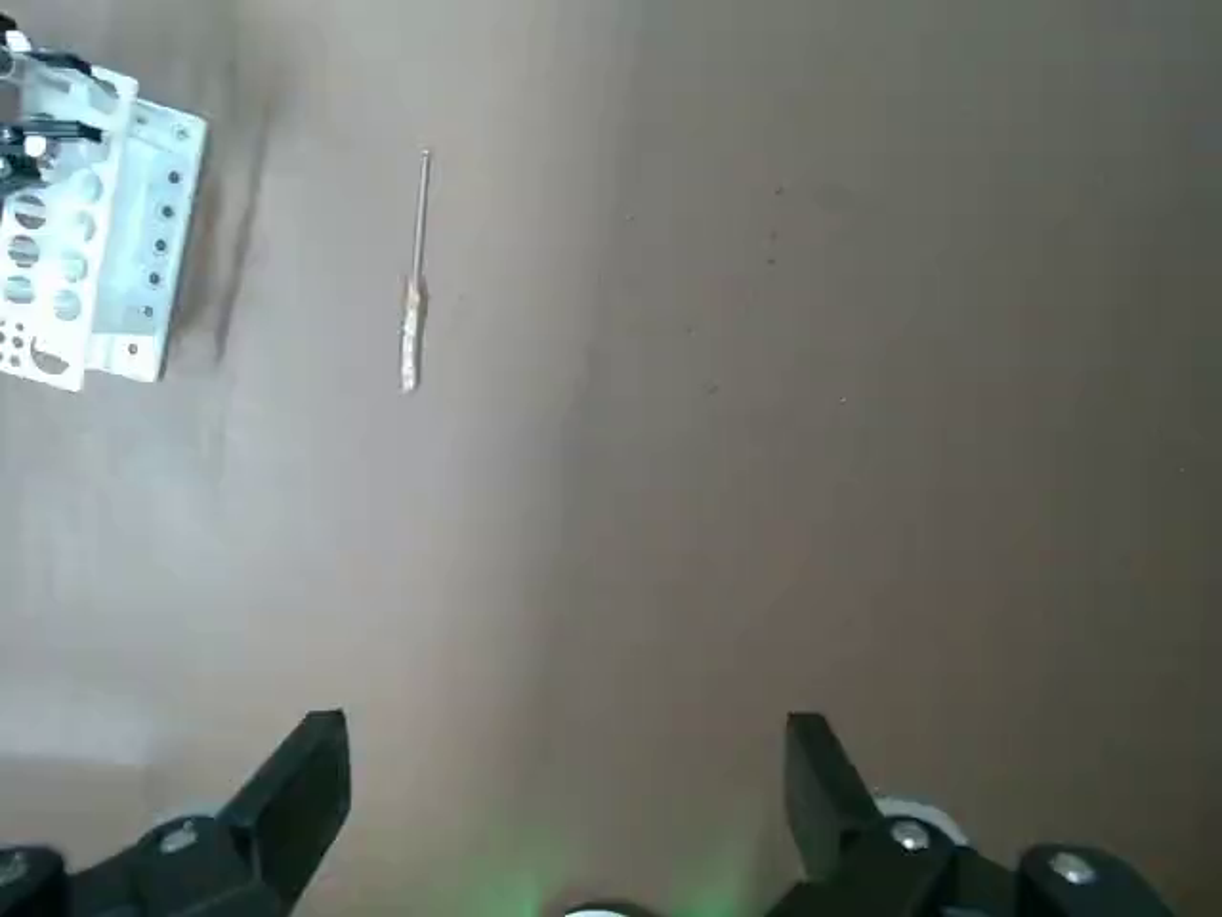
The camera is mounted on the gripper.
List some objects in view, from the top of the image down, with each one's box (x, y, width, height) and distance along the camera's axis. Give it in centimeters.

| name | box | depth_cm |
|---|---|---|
| white perforated metal bracket | [0, 59, 206, 331] | 51.9 |
| silver screwdriver | [401, 149, 31, 243] | 61.8 |

